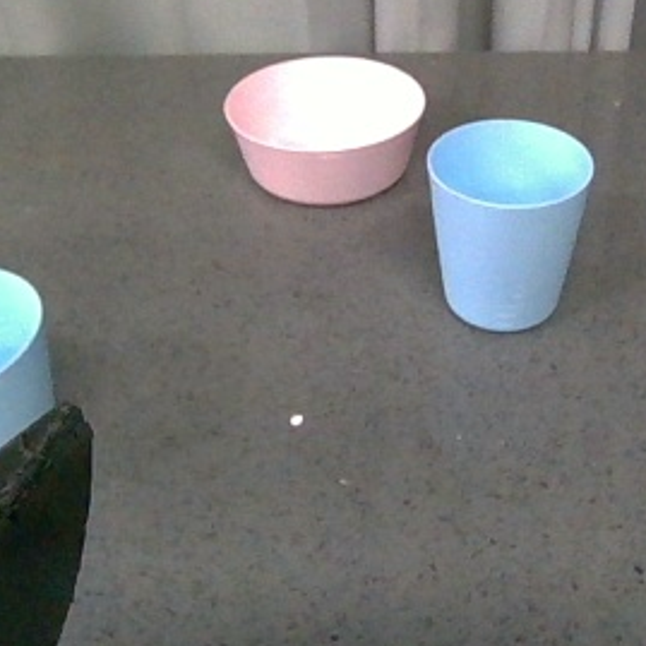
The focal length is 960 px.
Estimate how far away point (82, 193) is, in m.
0.579
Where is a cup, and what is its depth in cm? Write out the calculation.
Location: (507, 176)
Edges: (510, 121), (510, 330)
Size in the image = 330 - 121 = 209 px
True size ~ 10.4 cm
Distance from the camera = focal length * true size / size in the image = 960 * 10.4 / 209 = 47.8 cm
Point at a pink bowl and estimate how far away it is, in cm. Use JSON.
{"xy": [325, 126], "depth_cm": 63.1}
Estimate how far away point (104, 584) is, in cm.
35.2
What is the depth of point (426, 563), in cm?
35.9
